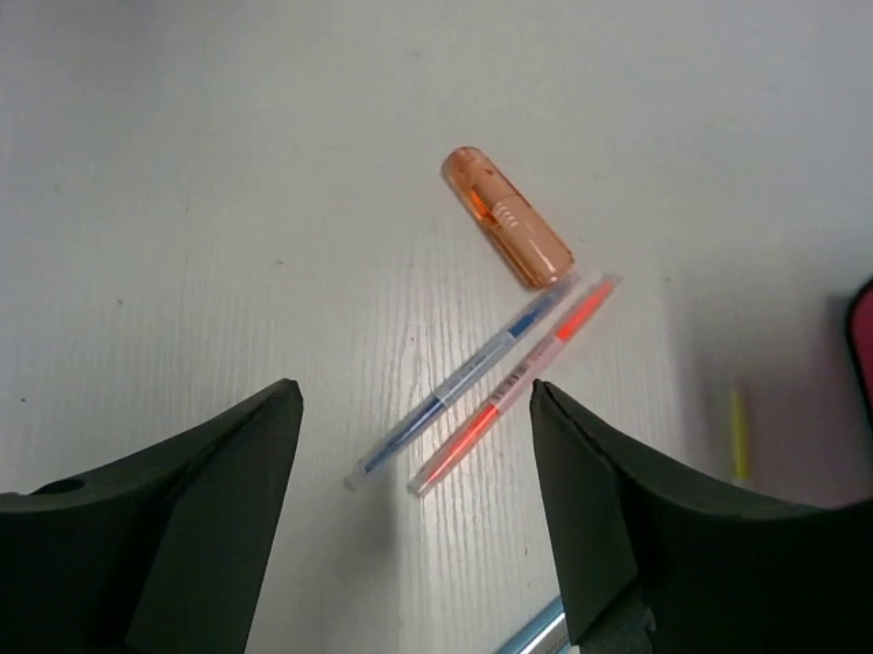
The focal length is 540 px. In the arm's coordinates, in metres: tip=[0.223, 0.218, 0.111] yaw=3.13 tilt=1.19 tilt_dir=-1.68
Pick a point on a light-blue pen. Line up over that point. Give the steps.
Light-blue pen: pixel (411, 428)
Where the gripper would land: (371, 431)
Error right in the image ≈ 0.017 m
Error up in the image ≈ 0.001 m
Image right, in the arm's axes = (cos(yaw), sin(yaw)) = (cos(3.13), sin(3.13)) = (-1.000, 0.012)
Image up, in the arm's axes = (-sin(yaw), cos(yaw)) = (-0.012, -1.000)
Move = error right × image right + error up × image up = 0.017 × (-1.000, 0.012) + 0.001 × (-0.012, -1.000) = (-0.017, -0.001) m
New position = tip + move = (0.223, 0.218) + (-0.017, -0.001) = (0.206, 0.217) m
Length of the move = √((-0.017)² + (-0.001)²) = 0.017 m
Lined up before moving (within 0.02 m)? 0.017 < 0.02, so yes
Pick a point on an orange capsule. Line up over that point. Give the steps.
Orange capsule: pixel (525, 239)
Where the gripper would land: (371, 431)
Error right in the image ≈ 0.071 m
Error up in the image ≈ 0.096 m
Image right, in the arm's axes = (cos(yaw), sin(yaw)) = (cos(3.13), sin(3.13)) = (-1.000, 0.012)
Image up, in the arm's axes = (-sin(yaw), cos(yaw)) = (-0.012, -1.000)
Move = error right × image right + error up × image up = 0.071 × (-1.000, 0.012) + 0.096 × (-0.012, -1.000) = (-0.072, -0.095) m
New position = tip + move = (0.223, 0.218) + (-0.072, -0.095) = (0.151, 0.123) m
Length of the move = √((-0.072)² + (-0.095)²) = 0.119 m
Lined up before moving (within 0.02 m)? 0.119 ≥ 0.02, so no
